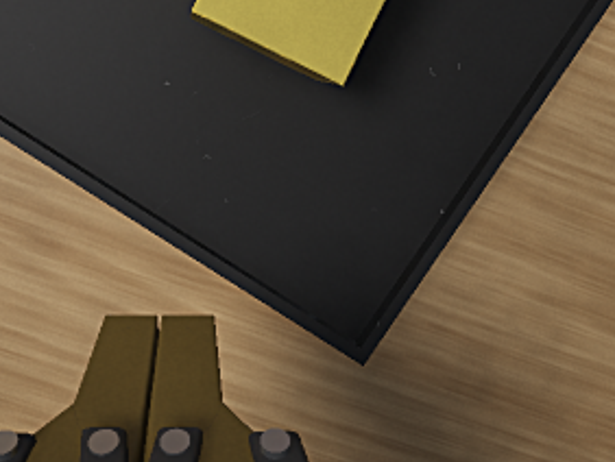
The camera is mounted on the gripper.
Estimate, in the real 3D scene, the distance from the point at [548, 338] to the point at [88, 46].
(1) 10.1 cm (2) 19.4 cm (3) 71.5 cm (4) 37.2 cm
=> (2) 19.4 cm
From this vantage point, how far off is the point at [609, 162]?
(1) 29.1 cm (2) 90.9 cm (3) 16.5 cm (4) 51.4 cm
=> (1) 29.1 cm
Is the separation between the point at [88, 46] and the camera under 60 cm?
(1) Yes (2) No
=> (1) Yes
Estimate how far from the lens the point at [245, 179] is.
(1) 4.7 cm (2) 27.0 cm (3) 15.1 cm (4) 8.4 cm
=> (2) 27.0 cm
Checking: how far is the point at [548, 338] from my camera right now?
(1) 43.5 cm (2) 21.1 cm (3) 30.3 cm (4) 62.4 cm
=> (3) 30.3 cm
